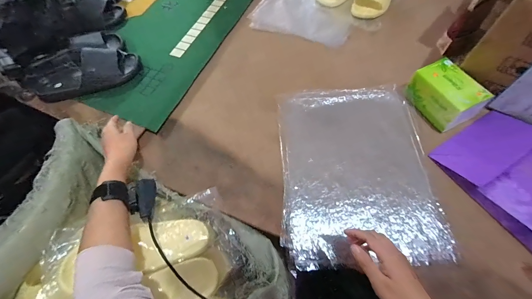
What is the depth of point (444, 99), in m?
0.532
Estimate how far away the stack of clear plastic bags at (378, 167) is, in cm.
53.9
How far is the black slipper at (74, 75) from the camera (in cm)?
68.2
